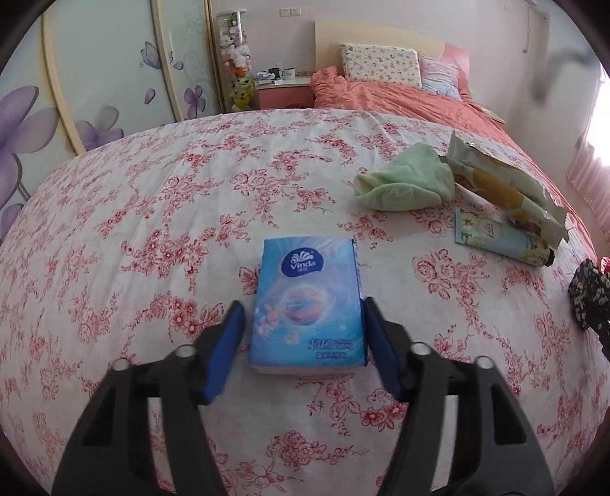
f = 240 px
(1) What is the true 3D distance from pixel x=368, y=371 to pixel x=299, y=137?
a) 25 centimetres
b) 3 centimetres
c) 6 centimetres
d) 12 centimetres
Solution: a)
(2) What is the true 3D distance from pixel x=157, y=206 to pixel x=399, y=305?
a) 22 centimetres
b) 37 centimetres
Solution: a)
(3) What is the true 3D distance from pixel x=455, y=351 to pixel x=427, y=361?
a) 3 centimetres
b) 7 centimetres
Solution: b)
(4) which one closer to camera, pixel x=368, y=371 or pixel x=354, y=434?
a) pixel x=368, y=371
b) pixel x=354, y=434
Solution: b)
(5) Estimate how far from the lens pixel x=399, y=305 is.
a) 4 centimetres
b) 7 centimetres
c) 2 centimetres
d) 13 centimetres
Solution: d)
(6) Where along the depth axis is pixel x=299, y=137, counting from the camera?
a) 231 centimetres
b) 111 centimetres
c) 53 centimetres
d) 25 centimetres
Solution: d)
